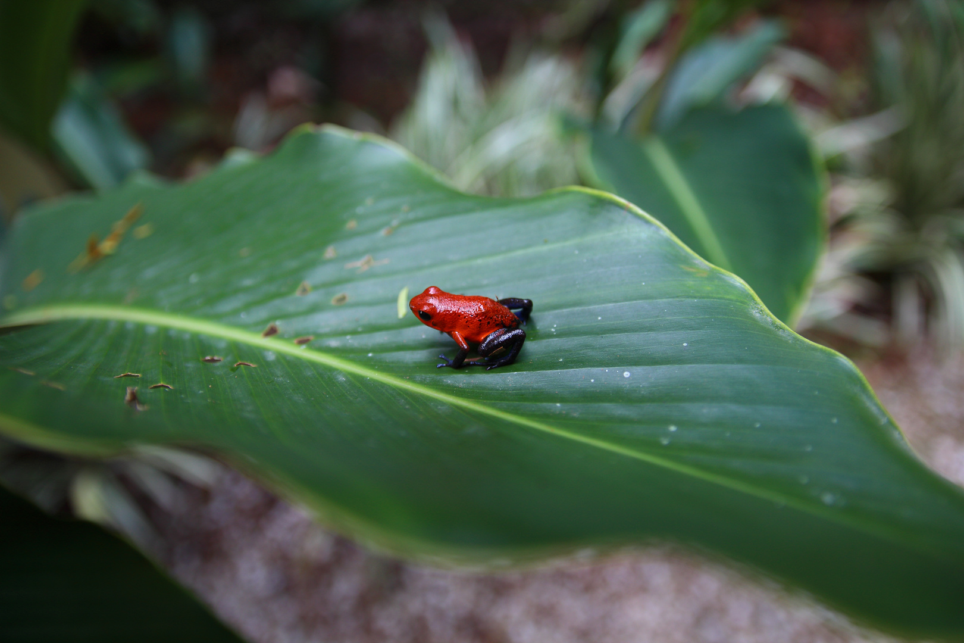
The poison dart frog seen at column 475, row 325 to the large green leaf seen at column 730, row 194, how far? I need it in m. 0.101 meters
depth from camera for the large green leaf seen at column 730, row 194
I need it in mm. 163 millimeters
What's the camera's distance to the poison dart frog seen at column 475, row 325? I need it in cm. 10.0 centimeters
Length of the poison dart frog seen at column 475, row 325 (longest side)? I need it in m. 0.020 meters
